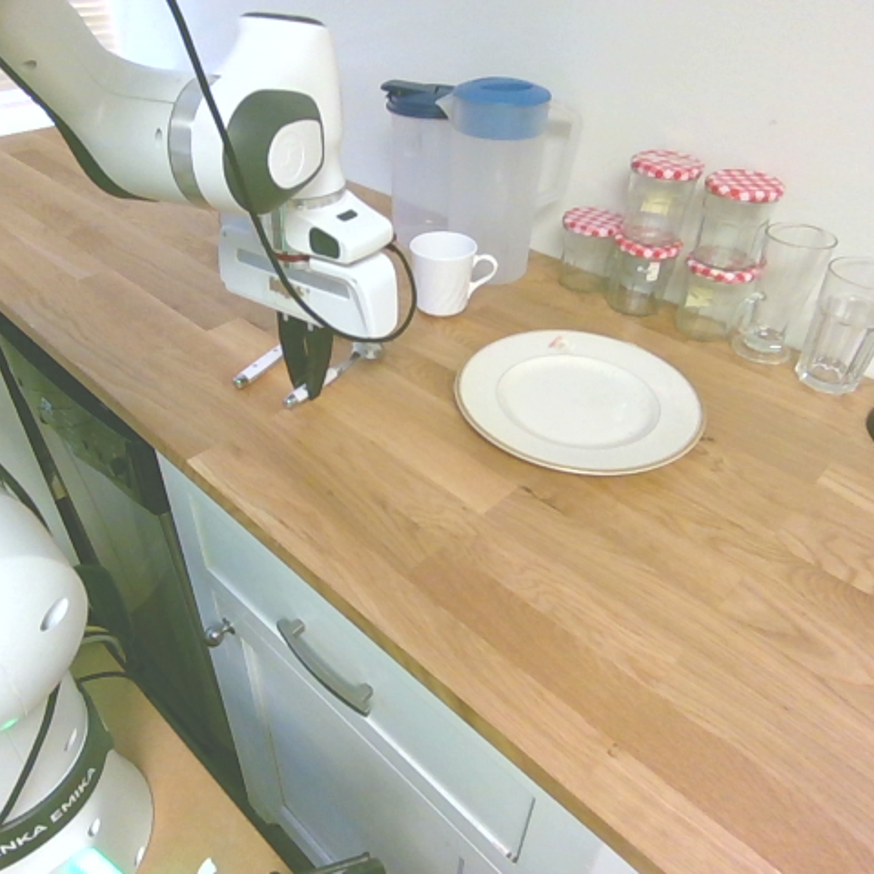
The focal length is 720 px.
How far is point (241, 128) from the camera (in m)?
0.479
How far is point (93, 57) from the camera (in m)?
0.487
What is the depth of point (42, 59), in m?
0.445
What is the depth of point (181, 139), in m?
0.491
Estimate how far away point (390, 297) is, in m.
0.638
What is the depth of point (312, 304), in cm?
66.7
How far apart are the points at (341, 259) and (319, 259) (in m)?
0.029
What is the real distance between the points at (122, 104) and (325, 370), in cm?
30.8
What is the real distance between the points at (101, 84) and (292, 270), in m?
0.216
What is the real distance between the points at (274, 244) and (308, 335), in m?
0.107
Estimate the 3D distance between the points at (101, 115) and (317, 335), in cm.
26.3
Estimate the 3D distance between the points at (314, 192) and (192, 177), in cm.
11.9
